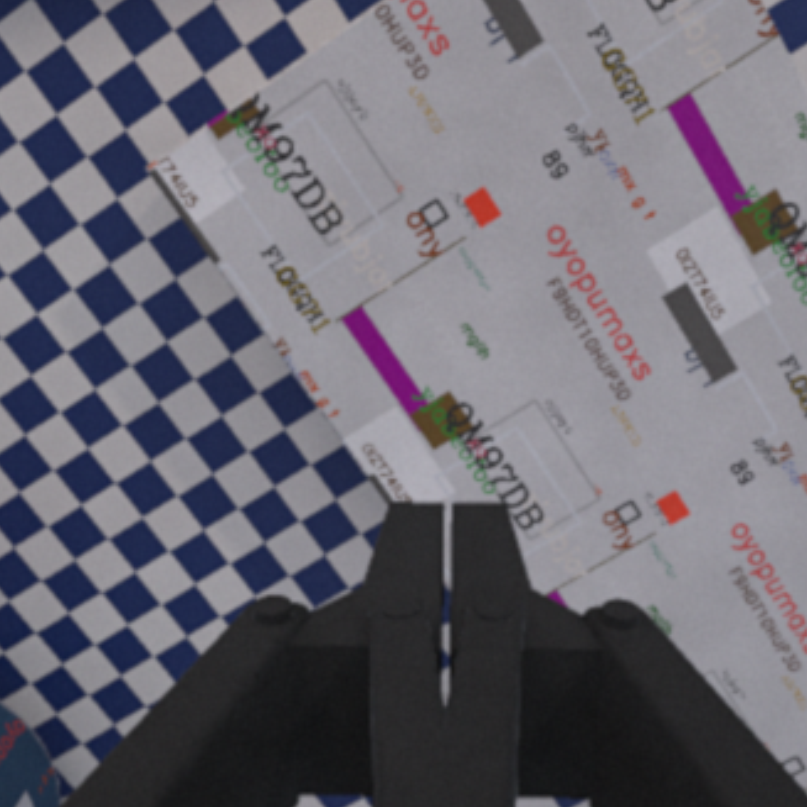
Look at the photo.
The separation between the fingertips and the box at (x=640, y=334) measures seventy-eight millimetres.
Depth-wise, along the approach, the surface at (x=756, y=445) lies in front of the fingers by sixty-two millimetres.
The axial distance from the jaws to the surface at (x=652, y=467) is sixty-three millimetres.
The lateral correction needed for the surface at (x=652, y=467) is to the right.
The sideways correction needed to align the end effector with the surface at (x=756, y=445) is sixty-eight millimetres right.
